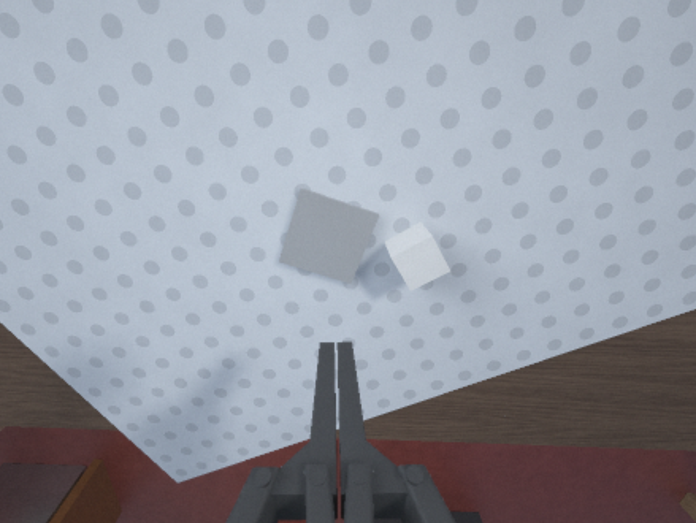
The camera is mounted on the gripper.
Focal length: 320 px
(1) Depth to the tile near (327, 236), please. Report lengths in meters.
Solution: Approx. 0.209m.
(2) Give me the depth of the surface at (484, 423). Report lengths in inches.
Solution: Approx. 11.7in.
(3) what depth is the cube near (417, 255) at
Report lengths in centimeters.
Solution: Approx. 19.3cm.
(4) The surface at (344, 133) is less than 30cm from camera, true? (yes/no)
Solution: Yes.
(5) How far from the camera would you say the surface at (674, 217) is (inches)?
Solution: Approx. 8.7in.
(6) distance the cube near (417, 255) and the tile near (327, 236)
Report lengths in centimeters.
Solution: Approx. 5.9cm.
